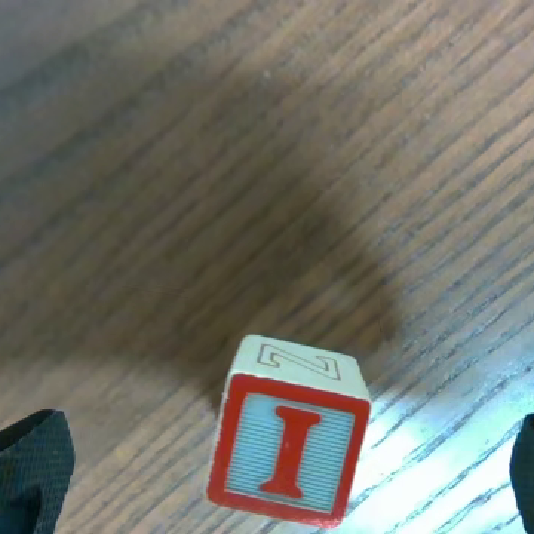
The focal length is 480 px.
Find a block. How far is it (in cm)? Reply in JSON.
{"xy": [294, 405], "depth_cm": 9.6}
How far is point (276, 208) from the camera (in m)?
0.12
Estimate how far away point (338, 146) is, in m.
0.12
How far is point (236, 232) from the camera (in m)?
0.12
